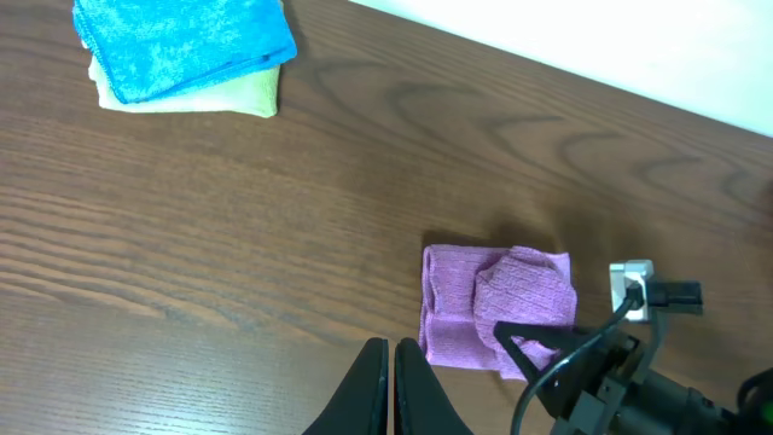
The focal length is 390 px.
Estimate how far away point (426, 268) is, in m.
0.366
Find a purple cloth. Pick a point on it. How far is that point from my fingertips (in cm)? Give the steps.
Where the fingertips would meet: pixel (386, 356), depth ≈ 9.5 cm
Purple cloth: pixel (487, 284), depth ≈ 34.2 cm
Ahead = object depth - fingertip depth = 34.2 - 9.5 = 24.7 cm
Right of the fingertips ≈ 8.5 cm
Down from the fingertips ≈ 2.4 cm
Distance = √(ahead² + right² + down²) = √(24.7² + 8.5² + 2.4²) = 26.2 cm
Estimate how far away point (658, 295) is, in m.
0.263
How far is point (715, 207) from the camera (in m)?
0.484
